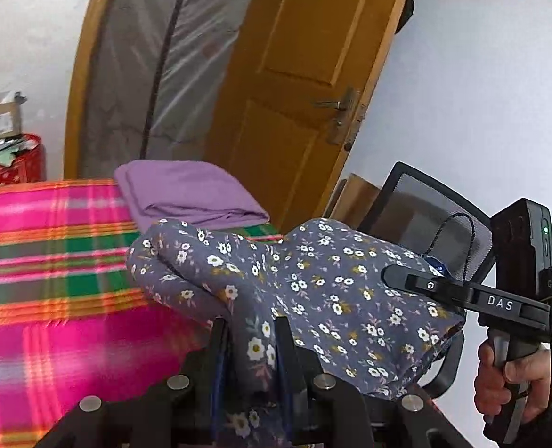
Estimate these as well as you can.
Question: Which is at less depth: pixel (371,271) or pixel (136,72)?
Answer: Pixel (371,271)

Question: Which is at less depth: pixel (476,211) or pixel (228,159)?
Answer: Pixel (476,211)

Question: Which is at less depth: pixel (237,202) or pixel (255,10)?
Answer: Pixel (237,202)

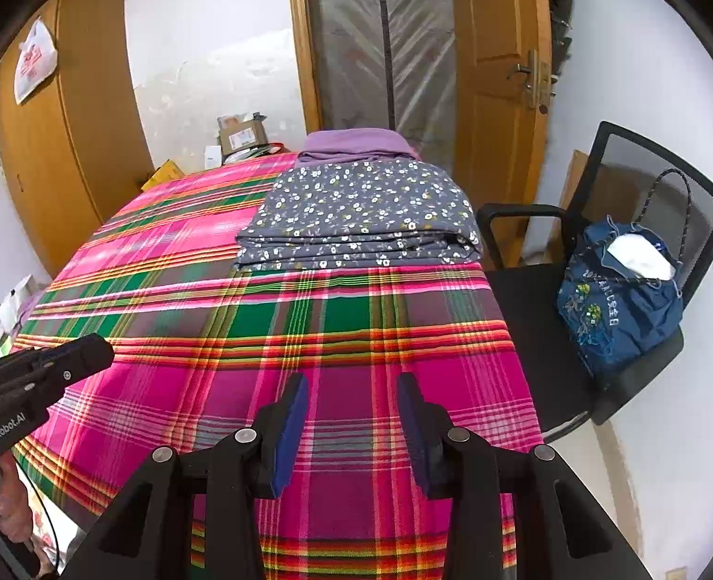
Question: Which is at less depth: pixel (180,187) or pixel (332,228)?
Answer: Pixel (332,228)

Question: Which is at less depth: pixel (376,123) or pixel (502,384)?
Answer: Pixel (502,384)

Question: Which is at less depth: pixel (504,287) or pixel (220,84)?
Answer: Pixel (504,287)

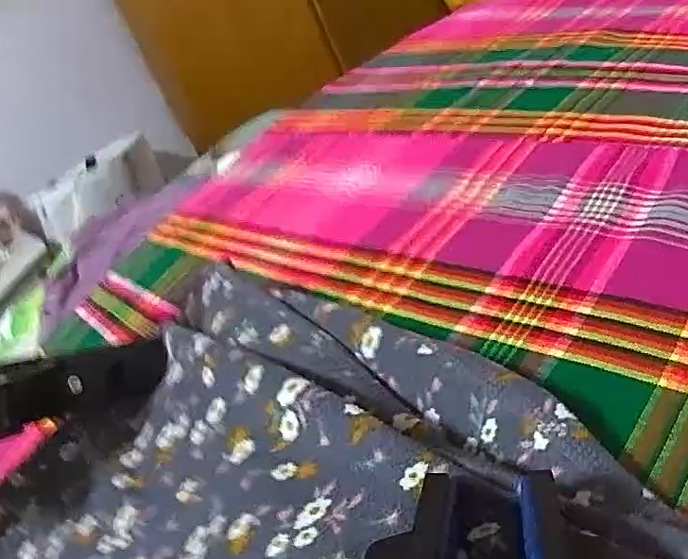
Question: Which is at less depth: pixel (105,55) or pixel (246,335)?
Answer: Pixel (246,335)

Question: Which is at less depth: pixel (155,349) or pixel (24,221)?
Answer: Pixel (155,349)

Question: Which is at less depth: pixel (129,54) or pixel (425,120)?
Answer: Pixel (425,120)

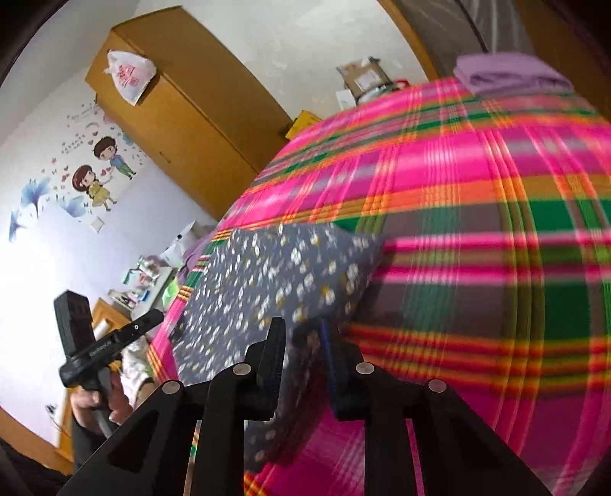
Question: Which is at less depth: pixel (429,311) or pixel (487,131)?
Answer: Pixel (429,311)

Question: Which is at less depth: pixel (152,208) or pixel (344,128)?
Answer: Pixel (344,128)

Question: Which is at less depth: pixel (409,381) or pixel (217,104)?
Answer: Pixel (409,381)

